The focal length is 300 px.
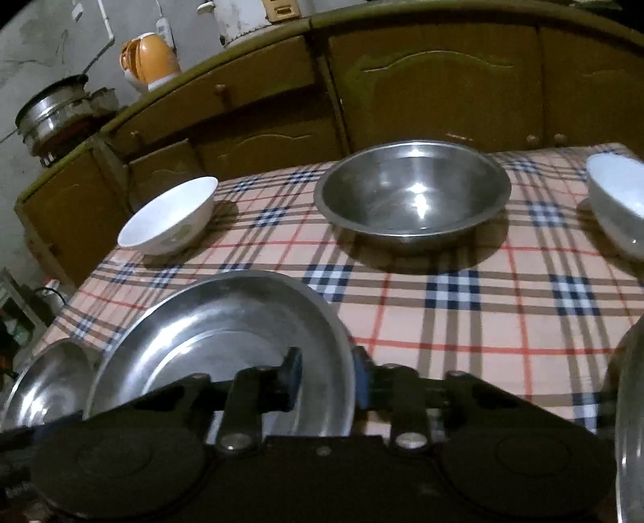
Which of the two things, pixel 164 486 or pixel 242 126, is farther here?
pixel 242 126

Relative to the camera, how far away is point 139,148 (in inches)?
27.48

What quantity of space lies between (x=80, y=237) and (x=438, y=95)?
1176 millimetres

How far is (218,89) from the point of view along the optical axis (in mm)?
487

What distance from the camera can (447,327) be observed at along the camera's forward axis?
181 mm

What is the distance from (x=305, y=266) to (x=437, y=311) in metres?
0.119

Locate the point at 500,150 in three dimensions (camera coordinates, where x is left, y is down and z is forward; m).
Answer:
(-0.317, -0.235, 0.429)

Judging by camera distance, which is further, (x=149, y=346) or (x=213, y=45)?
(x=213, y=45)

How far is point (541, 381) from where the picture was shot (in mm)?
133

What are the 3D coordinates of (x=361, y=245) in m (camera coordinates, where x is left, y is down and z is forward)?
(-0.034, -0.033, 0.263)

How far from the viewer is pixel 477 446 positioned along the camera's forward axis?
0.160ft

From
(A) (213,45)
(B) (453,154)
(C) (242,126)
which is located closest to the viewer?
(B) (453,154)

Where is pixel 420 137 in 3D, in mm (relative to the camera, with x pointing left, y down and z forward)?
(-176, -261, 476)

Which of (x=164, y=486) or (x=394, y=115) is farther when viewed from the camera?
(x=394, y=115)

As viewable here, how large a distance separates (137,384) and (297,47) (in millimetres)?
546

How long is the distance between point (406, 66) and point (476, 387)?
1.680 feet

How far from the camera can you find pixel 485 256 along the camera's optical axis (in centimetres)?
21.5

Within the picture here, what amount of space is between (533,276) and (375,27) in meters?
0.456

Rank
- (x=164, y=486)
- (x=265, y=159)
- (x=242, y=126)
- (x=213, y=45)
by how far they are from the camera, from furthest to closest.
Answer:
(x=213, y=45) > (x=265, y=159) > (x=242, y=126) > (x=164, y=486)

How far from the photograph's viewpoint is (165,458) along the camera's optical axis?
0.046 metres

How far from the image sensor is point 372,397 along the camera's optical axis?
0.089 m

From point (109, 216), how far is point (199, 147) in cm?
50.4

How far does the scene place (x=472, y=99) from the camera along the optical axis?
39.0 cm
